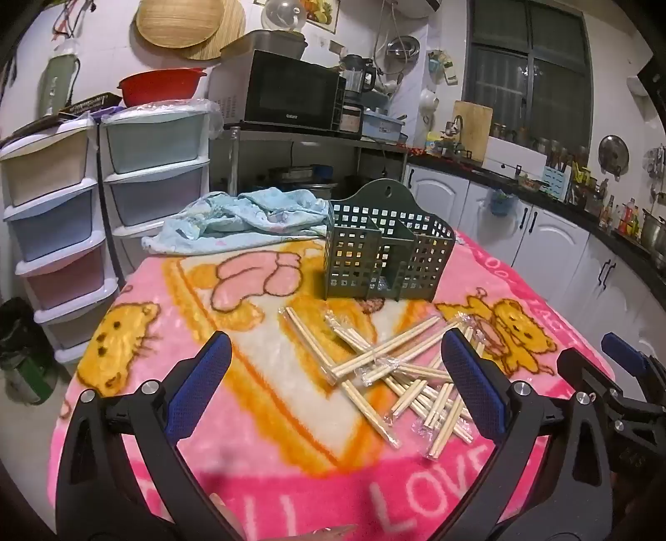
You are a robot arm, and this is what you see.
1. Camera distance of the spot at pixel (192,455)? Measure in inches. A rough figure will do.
approx. 6in
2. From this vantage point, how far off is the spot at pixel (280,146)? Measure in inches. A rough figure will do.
approx. 48in
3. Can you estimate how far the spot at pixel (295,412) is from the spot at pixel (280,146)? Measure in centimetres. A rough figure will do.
approx. 130cm
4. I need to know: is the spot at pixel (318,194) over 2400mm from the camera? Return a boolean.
false
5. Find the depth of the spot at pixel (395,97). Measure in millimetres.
approx. 1637mm
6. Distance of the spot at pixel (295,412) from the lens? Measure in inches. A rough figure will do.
approx. 8in
